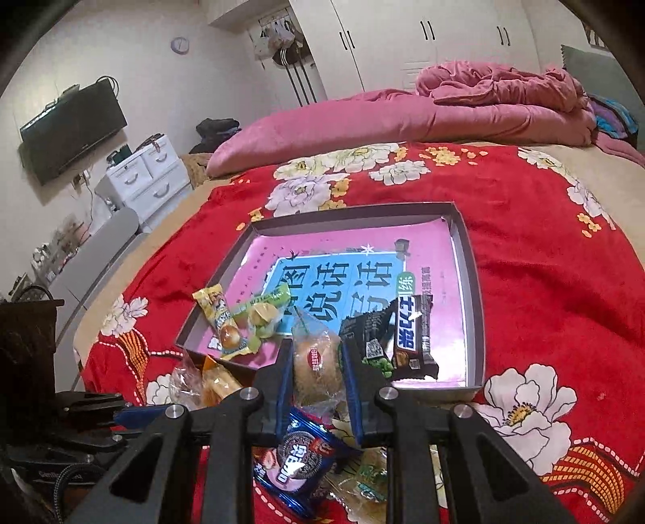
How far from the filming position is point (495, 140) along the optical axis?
1.508ft

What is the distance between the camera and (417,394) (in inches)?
5.91

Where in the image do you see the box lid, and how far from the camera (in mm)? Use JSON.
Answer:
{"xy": [476, 282], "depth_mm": 186}

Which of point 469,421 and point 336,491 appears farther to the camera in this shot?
point 336,491

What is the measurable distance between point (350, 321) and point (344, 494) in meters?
0.143

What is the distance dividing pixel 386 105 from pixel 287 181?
40.0cm

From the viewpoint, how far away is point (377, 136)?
1.754ft

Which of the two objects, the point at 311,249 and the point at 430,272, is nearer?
the point at 430,272

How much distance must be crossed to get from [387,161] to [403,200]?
0.157 m

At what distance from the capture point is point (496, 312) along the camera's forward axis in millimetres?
184

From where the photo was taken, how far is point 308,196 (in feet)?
1.419

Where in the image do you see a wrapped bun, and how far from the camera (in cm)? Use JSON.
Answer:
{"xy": [317, 365], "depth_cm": 10.5}

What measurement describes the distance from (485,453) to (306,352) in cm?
8.4

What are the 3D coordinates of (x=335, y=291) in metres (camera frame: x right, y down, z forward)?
(0.017, 0.010, 0.265)

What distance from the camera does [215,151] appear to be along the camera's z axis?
0.838 m

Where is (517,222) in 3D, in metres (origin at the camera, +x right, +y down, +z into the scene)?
(0.247, -0.075, 0.230)

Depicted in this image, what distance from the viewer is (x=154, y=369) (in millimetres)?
246

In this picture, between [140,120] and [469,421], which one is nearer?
[469,421]

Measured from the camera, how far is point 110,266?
0.985m
